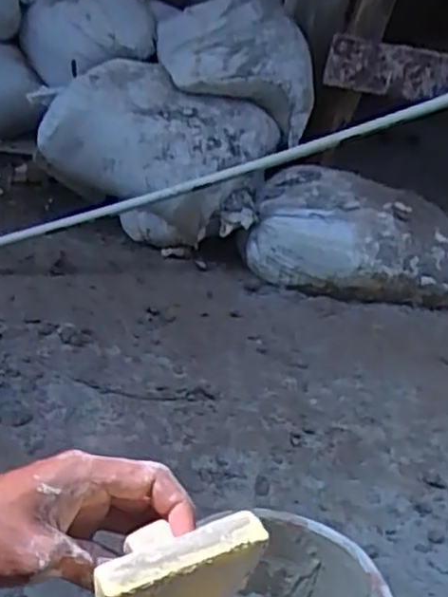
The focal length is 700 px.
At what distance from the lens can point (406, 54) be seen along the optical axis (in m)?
1.633

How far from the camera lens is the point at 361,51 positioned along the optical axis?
1.628 metres

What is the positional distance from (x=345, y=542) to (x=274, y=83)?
3.592 ft

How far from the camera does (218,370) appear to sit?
1256mm

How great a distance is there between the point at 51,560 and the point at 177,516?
0.241 ft

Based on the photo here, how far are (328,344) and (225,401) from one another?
30.1 centimetres

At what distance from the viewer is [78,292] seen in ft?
4.672

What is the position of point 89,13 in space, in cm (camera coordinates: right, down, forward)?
(-32.5, -66.2, 176.2)

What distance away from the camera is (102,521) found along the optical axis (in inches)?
15.55

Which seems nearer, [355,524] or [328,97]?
[355,524]

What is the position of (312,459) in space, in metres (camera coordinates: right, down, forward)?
(0.140, 0.259, 1.108)

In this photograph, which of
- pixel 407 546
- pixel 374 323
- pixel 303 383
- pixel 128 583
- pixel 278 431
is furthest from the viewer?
pixel 374 323

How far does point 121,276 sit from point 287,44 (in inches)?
24.21

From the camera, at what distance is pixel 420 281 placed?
1481mm

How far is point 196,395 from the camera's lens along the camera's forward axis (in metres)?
1.185

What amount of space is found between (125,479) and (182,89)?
1.359m

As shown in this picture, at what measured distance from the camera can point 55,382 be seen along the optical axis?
45.65 inches

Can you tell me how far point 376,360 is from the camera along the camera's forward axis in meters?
1.350

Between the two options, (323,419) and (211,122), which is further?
(211,122)

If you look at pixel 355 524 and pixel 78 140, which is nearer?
pixel 355 524

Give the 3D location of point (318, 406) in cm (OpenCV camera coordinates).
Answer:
(16.1, 19.0, 121.8)

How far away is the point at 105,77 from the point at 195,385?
2.611ft

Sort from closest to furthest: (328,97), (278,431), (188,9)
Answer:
1. (278,431)
2. (328,97)
3. (188,9)
